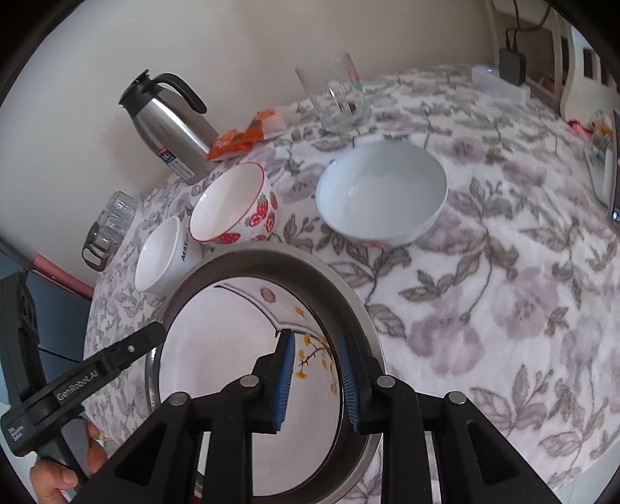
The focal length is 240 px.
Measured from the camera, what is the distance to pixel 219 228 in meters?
0.301

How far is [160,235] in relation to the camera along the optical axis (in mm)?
313

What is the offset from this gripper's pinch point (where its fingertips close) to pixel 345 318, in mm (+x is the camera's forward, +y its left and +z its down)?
(16, -18, -9)

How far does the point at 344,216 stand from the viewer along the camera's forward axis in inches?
8.41

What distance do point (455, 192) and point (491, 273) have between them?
0.303ft

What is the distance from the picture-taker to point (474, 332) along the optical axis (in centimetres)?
15.2

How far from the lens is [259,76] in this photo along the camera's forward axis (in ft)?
1.230

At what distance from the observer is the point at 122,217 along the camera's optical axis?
504 millimetres

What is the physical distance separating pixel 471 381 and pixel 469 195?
0.174 meters

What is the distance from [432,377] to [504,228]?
150 mm

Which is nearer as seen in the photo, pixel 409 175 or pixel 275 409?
pixel 275 409

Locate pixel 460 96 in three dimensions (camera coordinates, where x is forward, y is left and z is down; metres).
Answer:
(0.253, -0.238, -0.289)

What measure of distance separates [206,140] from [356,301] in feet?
1.458

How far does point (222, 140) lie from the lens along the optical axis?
385 millimetres

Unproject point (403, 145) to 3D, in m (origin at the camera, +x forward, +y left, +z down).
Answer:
(0.189, -0.084, -0.120)

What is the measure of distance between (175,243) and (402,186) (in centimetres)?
26.3

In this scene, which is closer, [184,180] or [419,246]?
[419,246]

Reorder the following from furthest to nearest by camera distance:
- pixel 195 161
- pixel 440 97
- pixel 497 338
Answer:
pixel 195 161 > pixel 440 97 > pixel 497 338

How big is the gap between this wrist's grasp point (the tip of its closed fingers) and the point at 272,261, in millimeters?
78

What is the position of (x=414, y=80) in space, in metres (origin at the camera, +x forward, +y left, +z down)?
(0.310, -0.189, -0.364)

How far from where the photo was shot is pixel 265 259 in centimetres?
18.6

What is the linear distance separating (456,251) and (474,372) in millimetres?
105

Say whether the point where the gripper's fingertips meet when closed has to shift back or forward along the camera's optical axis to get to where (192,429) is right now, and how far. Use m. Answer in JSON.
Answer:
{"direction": "back", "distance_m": 0.067}

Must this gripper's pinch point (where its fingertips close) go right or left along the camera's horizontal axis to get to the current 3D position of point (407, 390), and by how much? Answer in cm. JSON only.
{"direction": "right", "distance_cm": 3.2}

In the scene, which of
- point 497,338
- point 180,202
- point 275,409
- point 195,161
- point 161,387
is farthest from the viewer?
point 180,202

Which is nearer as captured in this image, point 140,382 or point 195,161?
point 140,382

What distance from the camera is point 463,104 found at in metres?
0.243
